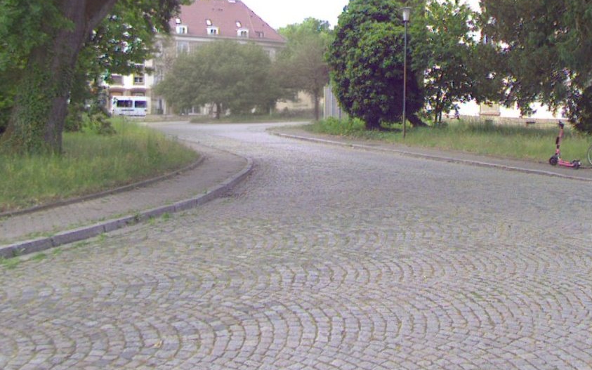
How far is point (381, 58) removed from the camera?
30.7 metres

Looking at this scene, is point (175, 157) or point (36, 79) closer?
point (36, 79)

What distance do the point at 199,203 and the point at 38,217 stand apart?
2.62 meters

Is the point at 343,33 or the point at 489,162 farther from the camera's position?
the point at 343,33

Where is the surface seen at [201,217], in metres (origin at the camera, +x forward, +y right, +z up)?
(9.82, -1.31, -0.42)

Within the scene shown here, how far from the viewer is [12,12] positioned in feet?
30.2

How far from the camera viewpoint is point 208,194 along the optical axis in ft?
40.5

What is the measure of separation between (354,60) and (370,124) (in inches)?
140

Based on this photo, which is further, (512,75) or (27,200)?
(512,75)

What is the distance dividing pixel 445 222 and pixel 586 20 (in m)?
17.4

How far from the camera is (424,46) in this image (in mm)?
30564

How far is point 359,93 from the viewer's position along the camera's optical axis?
105 feet

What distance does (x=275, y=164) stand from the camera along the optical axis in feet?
56.6

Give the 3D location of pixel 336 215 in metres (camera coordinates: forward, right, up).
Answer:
(9.54, 0.55, -0.39)

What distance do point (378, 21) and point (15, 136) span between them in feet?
66.4

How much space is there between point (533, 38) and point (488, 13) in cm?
337

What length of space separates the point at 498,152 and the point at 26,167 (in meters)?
14.7

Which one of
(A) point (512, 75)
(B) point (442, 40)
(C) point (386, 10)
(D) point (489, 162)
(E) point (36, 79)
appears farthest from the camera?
(C) point (386, 10)

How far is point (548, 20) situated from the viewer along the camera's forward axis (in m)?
24.3

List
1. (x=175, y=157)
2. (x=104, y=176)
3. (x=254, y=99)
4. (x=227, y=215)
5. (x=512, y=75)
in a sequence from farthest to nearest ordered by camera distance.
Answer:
(x=254, y=99) → (x=512, y=75) → (x=175, y=157) → (x=104, y=176) → (x=227, y=215)

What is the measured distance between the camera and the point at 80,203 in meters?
10.2

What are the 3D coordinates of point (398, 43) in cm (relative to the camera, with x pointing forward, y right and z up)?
(3113, 471, 623)

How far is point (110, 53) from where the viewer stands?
41.3 m
